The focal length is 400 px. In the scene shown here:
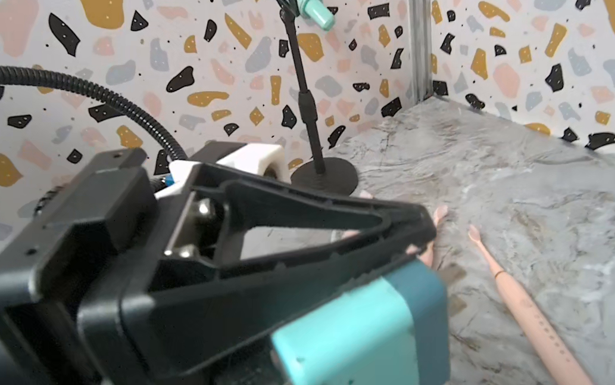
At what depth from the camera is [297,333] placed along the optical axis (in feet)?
0.312

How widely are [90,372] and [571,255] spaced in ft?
1.606

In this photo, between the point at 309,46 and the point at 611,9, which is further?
the point at 309,46

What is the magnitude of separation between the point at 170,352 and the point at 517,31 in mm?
730

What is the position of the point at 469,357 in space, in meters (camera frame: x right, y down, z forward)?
(0.157, 0.148, 0.371)

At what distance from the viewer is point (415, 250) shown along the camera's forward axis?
0.108 m

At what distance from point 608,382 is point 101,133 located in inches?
26.71

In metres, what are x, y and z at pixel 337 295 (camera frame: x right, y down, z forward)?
(0.008, 0.025, 0.103)

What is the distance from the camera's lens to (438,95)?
0.862 meters

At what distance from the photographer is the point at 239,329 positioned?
9.6 cm

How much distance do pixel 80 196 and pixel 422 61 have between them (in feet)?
2.734

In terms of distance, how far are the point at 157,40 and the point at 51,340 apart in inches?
23.44

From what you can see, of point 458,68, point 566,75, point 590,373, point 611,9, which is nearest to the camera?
point 590,373

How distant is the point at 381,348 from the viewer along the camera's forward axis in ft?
0.304

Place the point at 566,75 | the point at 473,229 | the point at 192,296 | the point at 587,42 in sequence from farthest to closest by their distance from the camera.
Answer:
the point at 566,75
the point at 587,42
the point at 473,229
the point at 192,296

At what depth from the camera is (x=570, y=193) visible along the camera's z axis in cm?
51.3

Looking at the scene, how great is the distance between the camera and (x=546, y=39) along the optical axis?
604 millimetres

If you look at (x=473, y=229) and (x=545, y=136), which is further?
(x=545, y=136)

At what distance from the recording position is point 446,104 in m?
0.793

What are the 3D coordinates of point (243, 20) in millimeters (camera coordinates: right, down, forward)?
(-98, -258, 663)

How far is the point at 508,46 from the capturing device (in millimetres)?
668
